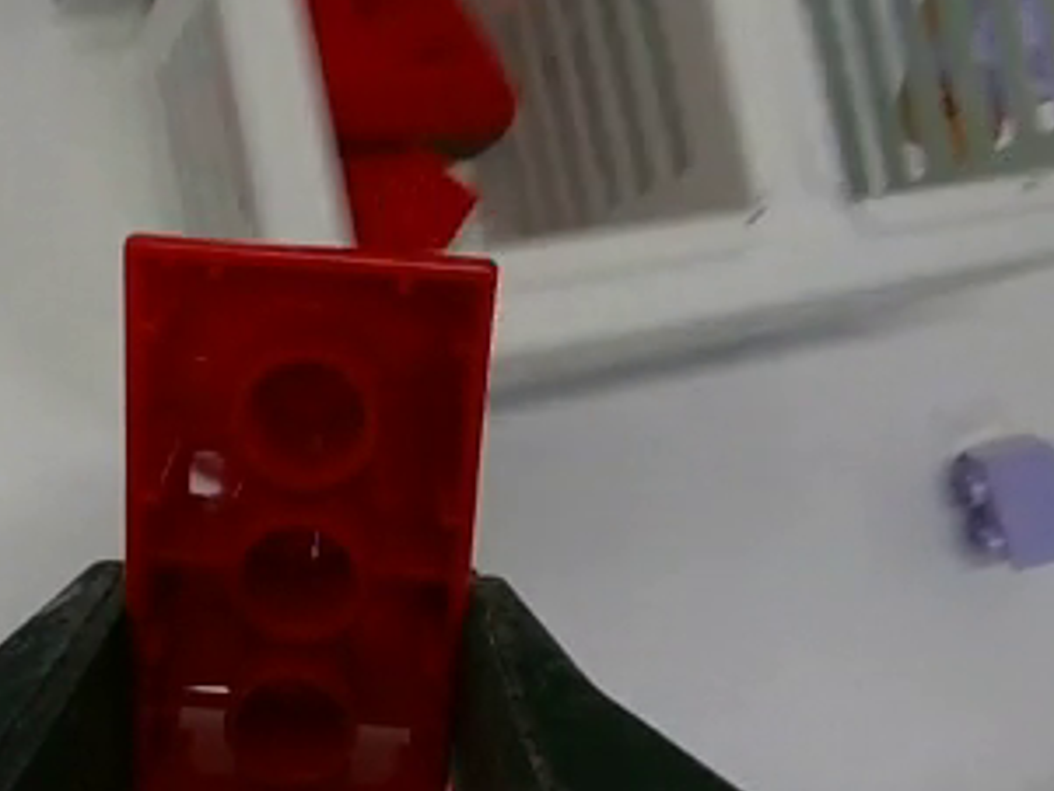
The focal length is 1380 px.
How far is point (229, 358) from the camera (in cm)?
13.4
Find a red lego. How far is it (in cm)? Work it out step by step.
Pixel: (306, 383)
Endpoints: (128, 545), (467, 568)
Span in pixels = √((467 − 128)² + (568 − 545)²) = 340 px
Actual span ≈ 3.4 cm
Distance = focal length × actual span ÷ span in pixels = 1380 × 3.4 ÷ 340 = 13.8 cm
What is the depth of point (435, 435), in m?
0.136
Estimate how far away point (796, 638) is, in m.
0.378
